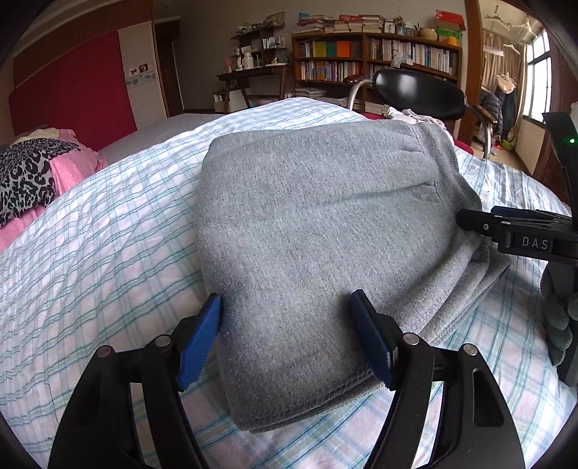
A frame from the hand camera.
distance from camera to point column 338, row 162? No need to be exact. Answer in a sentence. Point column 338, row 162 lies at roughly 16cm from the camera.
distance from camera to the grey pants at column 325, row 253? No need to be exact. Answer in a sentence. The grey pants at column 325, row 253 lies at roughly 13cm from the camera.
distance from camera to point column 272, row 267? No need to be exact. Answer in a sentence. Point column 272, row 267 lies at roughly 12cm from the camera.
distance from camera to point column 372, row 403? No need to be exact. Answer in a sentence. Point column 372, row 403 lies at roughly 9cm from the camera.
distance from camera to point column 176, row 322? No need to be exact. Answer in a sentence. Point column 176, row 322 lies at roughly 14cm from the camera.
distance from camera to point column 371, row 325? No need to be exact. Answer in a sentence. Point column 371, row 325 lies at roughly 8cm from the camera.
